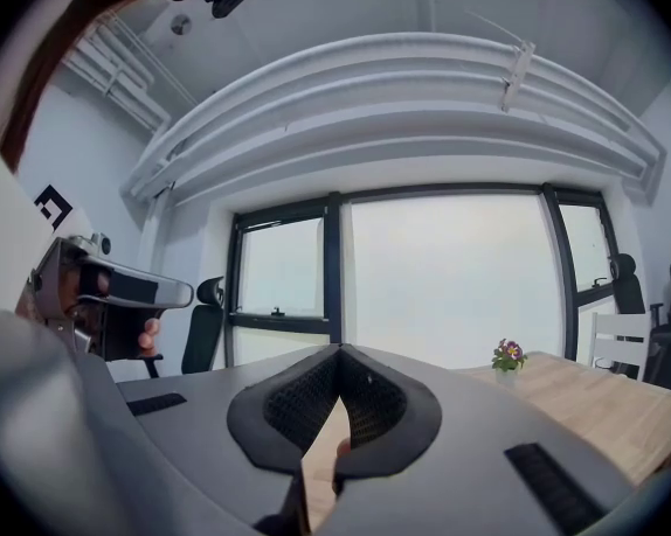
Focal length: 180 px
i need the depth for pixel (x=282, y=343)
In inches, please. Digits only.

46.3

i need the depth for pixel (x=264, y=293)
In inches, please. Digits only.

50.9

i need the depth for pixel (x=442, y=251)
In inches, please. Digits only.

38.8

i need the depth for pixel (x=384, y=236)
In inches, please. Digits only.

43.8

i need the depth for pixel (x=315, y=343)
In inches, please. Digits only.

43.7

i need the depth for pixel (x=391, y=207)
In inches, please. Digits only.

44.1

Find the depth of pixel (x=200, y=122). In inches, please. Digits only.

24.8

